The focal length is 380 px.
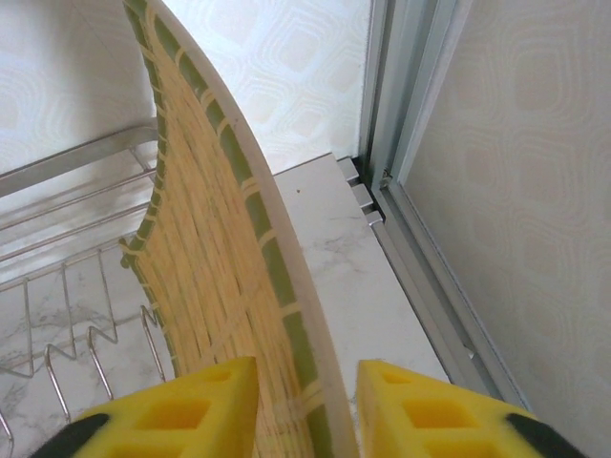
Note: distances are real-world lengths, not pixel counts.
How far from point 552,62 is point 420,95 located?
101 millimetres

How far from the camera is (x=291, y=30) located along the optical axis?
0.209 meters

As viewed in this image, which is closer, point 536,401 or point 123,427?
point 123,427

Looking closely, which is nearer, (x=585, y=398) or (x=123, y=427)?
(x=123, y=427)

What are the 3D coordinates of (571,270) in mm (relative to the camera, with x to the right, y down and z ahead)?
(141, 20, 197)

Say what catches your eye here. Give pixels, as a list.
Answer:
- yellow plate [205, 239]

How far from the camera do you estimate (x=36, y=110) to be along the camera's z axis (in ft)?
0.626

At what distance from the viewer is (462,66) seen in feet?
0.720

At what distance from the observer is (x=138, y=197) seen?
28.0 cm

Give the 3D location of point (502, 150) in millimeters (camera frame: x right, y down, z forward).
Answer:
(113, -47, 214)

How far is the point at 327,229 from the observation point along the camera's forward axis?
31.5 centimetres

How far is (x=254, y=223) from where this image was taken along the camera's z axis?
81 millimetres

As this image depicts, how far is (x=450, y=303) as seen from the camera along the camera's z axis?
1.032 ft

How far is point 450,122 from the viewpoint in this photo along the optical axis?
25.4 centimetres

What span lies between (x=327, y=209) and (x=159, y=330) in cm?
16.7

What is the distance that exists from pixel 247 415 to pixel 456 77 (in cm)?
22.6

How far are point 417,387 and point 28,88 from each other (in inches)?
8.39

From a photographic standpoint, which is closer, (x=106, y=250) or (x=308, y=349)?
(x=308, y=349)
